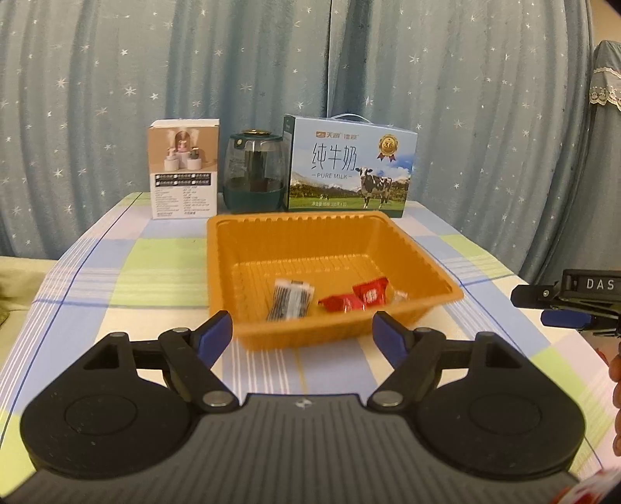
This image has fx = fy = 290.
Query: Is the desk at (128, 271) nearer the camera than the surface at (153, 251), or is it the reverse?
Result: The desk at (128, 271), it seems.
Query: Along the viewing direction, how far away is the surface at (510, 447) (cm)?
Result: Depth: 3.5 cm.
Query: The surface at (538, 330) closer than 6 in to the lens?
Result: No.
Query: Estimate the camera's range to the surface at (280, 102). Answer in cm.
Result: 63.7 cm.
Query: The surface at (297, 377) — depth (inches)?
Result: Around 10.1 in.
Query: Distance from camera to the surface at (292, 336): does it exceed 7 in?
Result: Yes.
